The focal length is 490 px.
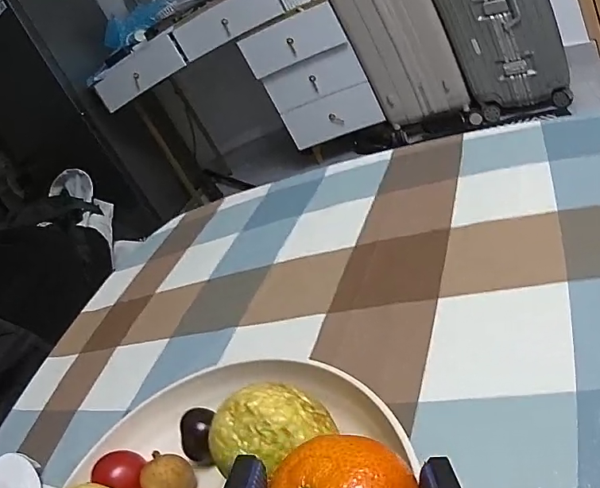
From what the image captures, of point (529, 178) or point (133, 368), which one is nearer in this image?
point (529, 178)

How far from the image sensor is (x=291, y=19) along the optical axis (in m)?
1.514

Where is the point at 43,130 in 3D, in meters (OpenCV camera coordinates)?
(-1.136, -0.559, 1.938)

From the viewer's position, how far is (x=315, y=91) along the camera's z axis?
1661 millimetres

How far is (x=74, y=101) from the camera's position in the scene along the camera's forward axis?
5.972 ft

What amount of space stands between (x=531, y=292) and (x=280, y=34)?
5.062 feet

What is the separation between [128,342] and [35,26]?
75.70 inches

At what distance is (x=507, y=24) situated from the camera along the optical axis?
130.7cm

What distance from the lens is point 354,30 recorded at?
1.483m

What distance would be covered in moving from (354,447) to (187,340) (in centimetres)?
23.3

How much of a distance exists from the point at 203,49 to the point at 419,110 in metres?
0.774

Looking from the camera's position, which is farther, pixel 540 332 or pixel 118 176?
pixel 118 176

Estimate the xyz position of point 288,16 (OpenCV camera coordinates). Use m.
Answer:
(-0.053, -0.778, 1.529)

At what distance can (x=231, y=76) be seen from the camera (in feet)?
6.956

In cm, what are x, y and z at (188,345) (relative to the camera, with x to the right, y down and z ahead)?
(-7.5, 6.6, 31.8)

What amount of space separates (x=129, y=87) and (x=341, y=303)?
1.764m

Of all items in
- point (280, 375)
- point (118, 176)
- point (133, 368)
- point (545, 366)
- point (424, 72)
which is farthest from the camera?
point (118, 176)

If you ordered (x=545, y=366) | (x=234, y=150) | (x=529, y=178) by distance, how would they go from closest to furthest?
(x=545, y=366), (x=529, y=178), (x=234, y=150)

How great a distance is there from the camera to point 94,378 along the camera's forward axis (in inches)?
13.91

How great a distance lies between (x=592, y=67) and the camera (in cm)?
164.1

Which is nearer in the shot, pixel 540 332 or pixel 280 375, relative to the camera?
pixel 540 332

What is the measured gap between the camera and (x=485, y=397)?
17.4 cm

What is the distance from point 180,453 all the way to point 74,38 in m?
2.157
